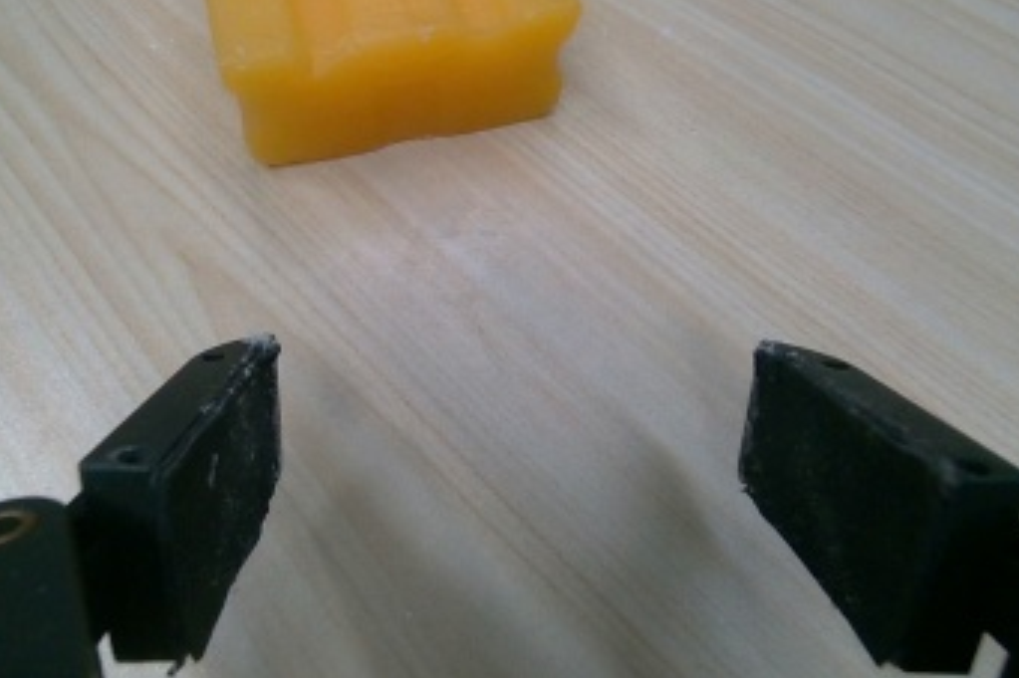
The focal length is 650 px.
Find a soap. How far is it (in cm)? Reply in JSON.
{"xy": [375, 55], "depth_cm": 12.4}
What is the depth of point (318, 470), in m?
0.12
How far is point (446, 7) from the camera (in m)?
0.13
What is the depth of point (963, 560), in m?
0.06
